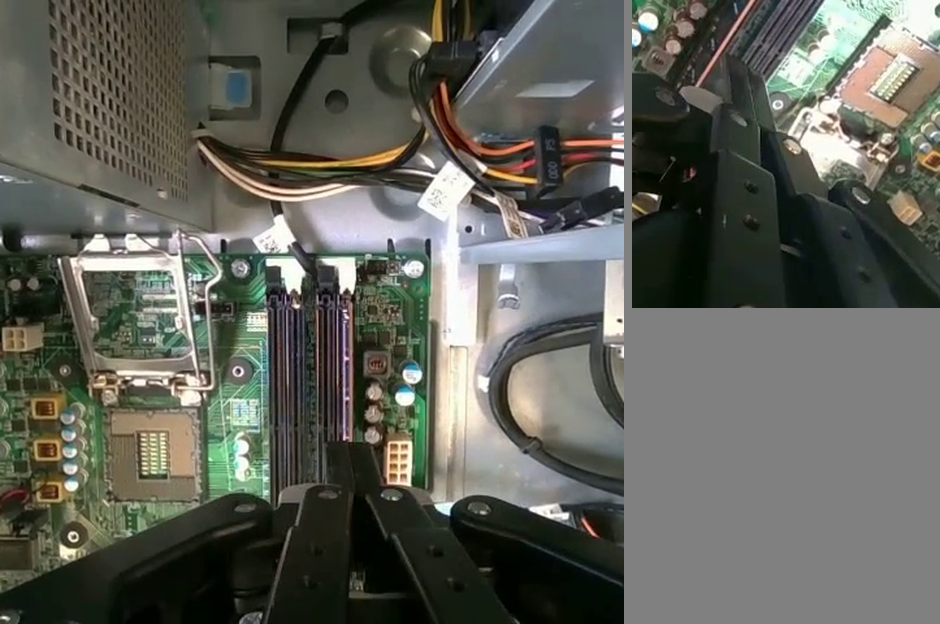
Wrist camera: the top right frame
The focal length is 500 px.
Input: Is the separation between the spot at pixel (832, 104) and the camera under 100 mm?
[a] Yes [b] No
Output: b
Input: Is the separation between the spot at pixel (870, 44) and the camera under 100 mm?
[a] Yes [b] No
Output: b
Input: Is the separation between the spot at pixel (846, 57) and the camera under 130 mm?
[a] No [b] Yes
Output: a
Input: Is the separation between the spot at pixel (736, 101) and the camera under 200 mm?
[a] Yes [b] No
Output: a
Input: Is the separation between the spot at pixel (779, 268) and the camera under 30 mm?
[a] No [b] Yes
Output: a
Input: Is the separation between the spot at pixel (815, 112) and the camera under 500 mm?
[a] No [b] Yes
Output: b
